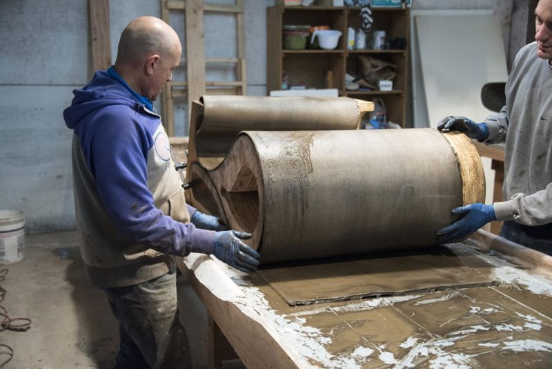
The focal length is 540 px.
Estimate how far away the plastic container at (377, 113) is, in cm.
578.9
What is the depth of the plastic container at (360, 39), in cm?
552.7
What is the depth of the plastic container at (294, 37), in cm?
527.0
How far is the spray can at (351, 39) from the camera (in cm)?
542.6
